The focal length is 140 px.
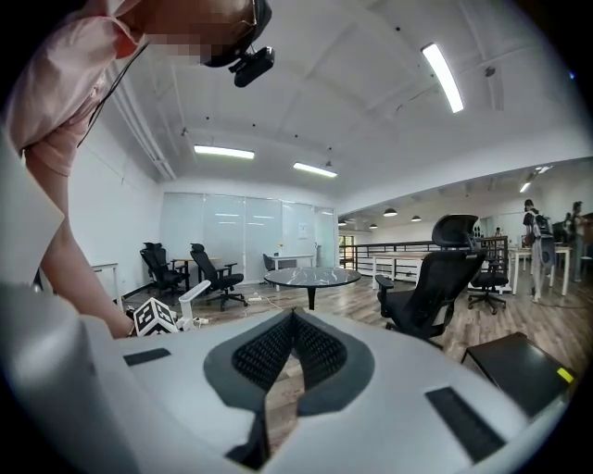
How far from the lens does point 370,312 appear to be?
5.442 ft

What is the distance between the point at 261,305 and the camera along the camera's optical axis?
2.07 metres

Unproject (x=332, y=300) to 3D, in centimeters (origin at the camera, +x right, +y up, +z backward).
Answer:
(61.9, -102.7, -223.2)

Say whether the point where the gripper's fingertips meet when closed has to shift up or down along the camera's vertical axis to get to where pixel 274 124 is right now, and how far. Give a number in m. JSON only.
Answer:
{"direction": "up", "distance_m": 2.649}

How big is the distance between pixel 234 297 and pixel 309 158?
12.667ft

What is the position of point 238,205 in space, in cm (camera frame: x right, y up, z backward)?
(-150.8, 90.6, -347.0)

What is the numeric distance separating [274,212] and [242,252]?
4.638ft

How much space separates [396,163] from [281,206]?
10.953 ft

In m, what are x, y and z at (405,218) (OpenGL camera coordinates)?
(4.315, 0.880, -4.643)

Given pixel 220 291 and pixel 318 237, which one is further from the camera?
pixel 318 237

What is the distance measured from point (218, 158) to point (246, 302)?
3664 mm

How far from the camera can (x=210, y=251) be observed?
3.09m

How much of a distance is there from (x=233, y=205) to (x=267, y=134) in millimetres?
1950

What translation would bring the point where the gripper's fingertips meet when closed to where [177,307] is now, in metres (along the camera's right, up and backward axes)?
(-1.803, -0.981, -1.522)

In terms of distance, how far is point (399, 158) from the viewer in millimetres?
2735

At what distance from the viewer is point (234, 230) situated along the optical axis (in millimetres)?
3392

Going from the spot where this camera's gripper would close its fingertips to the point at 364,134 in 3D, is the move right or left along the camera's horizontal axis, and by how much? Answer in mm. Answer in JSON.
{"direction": "right", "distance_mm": 1685}

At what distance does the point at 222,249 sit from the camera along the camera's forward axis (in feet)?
10.59

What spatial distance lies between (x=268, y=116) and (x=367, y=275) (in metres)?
4.80

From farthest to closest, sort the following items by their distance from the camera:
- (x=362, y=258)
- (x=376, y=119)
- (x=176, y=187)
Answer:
(x=362, y=258)
(x=176, y=187)
(x=376, y=119)

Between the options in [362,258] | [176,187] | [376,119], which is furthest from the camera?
[362,258]

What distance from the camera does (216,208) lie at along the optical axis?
322.2cm

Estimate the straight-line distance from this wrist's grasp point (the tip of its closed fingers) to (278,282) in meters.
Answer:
0.77

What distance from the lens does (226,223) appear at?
3.31 m

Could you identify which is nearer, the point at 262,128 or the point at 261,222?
the point at 262,128

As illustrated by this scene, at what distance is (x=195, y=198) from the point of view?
118.43 inches

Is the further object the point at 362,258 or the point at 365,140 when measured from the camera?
the point at 362,258
